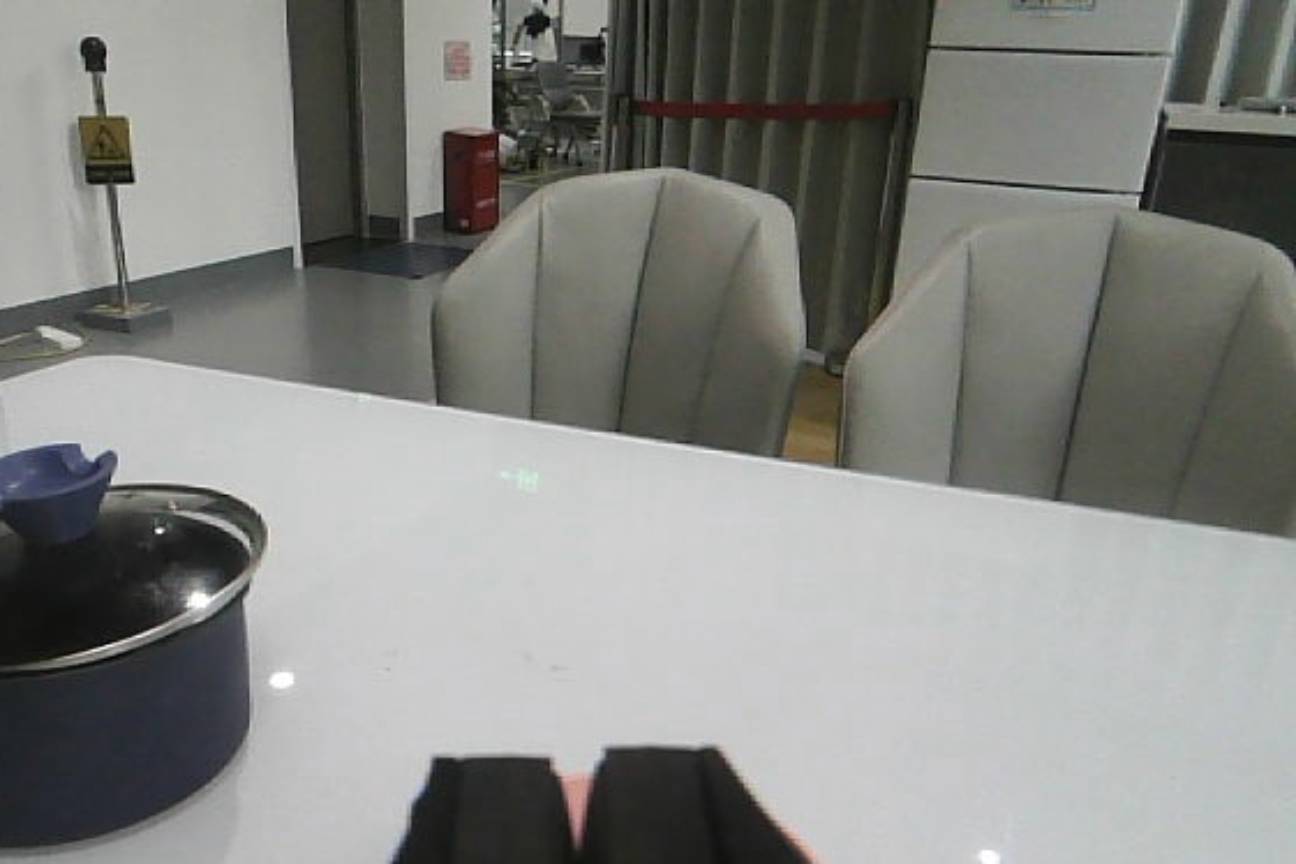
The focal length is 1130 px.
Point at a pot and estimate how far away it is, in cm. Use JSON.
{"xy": [45, 659], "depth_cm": 43.9}
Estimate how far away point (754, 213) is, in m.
1.400
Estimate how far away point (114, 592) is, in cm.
47.2
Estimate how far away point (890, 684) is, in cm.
61.6
